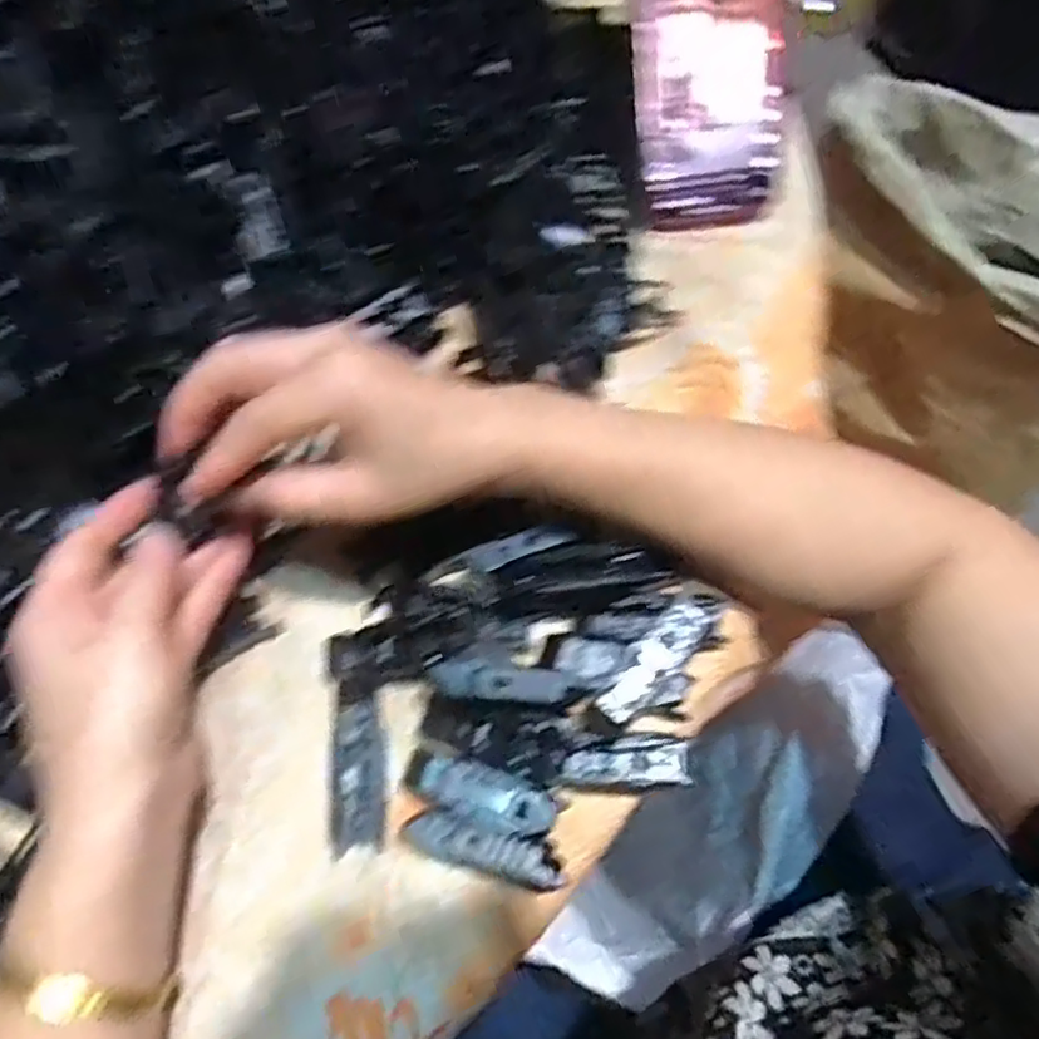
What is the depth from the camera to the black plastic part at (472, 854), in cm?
30.7
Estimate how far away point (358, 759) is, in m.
0.325
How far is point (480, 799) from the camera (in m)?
0.314
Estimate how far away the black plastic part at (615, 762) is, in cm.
32.4
